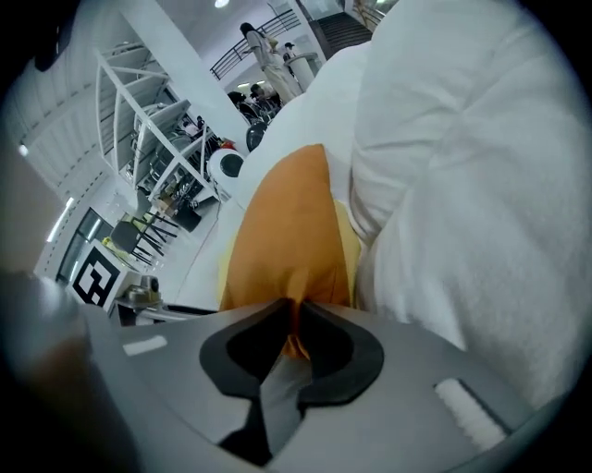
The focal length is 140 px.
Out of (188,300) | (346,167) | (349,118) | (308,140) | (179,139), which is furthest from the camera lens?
(179,139)

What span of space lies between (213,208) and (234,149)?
0.649 m

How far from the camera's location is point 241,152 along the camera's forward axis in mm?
1166

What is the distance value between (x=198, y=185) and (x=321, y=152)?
1.688m

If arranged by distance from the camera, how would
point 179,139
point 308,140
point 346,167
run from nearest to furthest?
1. point 346,167
2. point 308,140
3. point 179,139

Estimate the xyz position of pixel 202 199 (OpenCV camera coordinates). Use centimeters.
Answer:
(-98.4, -33.2, 128.6)

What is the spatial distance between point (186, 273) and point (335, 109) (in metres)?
1.301

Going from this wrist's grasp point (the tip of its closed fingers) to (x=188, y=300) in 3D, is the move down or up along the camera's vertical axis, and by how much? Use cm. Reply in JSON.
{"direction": "down", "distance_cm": 40.6}

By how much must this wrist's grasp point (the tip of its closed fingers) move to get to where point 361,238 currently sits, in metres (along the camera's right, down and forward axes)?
(0.121, -0.039, 0.128)

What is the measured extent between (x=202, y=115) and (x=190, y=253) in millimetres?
1254

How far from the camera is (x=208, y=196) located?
1.227 metres

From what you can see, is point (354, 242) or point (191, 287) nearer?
point (354, 242)

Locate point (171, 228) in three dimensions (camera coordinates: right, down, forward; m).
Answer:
(-2.156, -0.039, 1.953)

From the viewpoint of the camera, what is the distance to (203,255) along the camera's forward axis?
0.924 meters

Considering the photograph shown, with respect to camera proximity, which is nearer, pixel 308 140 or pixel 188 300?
pixel 308 140

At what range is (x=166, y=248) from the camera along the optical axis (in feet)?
5.383

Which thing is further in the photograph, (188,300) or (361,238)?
(188,300)

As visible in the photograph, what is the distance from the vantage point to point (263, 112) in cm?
164.5

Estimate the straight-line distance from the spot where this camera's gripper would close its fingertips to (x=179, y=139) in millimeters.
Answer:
1633

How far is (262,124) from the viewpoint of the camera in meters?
0.966

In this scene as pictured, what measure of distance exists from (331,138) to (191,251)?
53.53 inches

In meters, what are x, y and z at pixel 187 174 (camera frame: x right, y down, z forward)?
(-1.293, -0.673, 1.350)

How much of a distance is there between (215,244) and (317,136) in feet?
3.122

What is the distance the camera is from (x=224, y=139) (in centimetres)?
102.6

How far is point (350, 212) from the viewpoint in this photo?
263 mm

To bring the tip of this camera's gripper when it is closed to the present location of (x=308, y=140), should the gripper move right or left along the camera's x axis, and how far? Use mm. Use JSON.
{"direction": "right", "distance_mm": 36}

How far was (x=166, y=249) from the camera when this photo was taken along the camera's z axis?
1589mm
